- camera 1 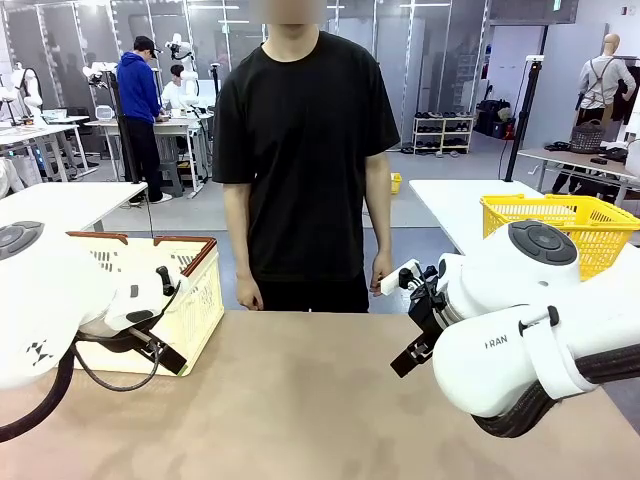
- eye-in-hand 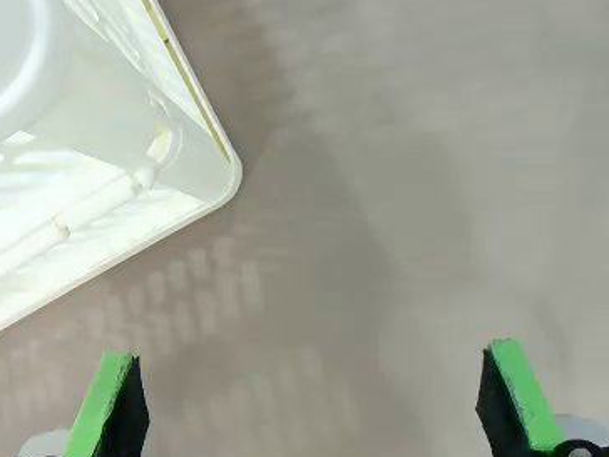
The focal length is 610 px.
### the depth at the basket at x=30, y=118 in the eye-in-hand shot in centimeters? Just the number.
10.0

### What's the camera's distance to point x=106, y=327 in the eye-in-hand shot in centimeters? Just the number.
26.3

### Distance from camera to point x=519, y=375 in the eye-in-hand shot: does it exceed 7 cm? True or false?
true

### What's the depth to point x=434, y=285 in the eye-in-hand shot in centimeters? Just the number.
24.7

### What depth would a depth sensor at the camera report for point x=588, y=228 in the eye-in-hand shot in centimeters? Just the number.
24.0

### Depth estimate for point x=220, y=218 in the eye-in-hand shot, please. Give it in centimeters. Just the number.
26.0

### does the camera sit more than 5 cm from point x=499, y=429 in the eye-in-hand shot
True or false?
true

